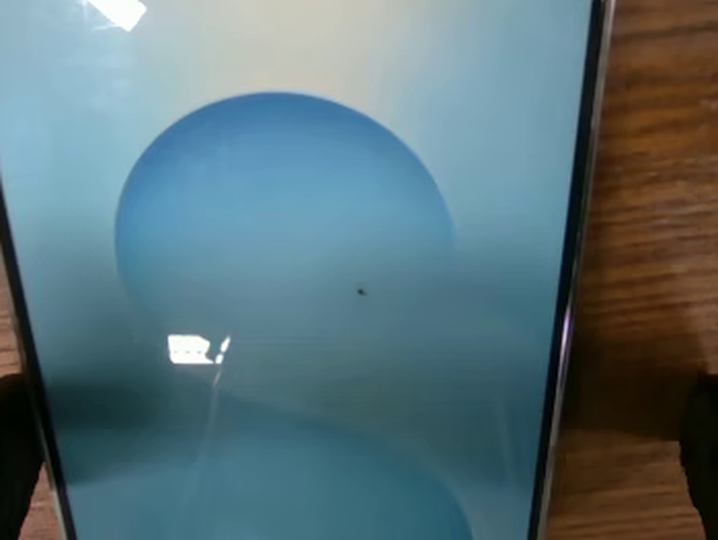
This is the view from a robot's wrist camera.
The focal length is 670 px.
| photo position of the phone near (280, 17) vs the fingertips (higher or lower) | higher |
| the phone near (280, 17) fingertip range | 5.7 centimeters |
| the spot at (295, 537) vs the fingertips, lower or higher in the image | lower |
